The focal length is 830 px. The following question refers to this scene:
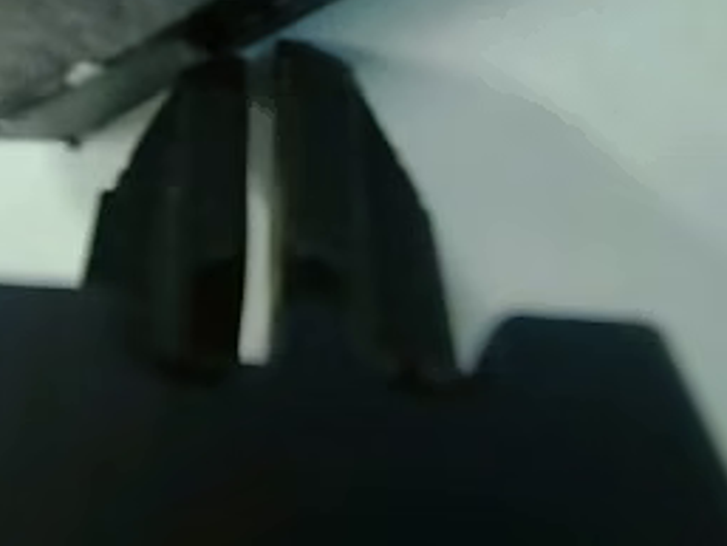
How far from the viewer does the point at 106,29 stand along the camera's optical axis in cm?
10.6

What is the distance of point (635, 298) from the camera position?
13.2cm

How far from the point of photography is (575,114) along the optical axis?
0.127m

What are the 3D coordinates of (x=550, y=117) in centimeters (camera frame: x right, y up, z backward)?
(2.8, 2.4, -12.8)

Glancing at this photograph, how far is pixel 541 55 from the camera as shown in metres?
0.126

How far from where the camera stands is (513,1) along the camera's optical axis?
12.4 centimetres

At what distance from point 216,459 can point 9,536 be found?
12mm

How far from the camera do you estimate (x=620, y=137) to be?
0.418ft

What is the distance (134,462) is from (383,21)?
0.094m

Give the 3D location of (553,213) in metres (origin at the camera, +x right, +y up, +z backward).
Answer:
(0.028, 0.009, -0.131)

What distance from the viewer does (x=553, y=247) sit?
0.433ft

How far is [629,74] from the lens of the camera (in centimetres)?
12.5

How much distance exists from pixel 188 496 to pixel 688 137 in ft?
0.336

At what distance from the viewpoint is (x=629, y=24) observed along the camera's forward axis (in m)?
0.123

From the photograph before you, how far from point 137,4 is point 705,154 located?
8.4cm

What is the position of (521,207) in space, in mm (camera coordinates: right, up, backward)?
(24, 10, -131)
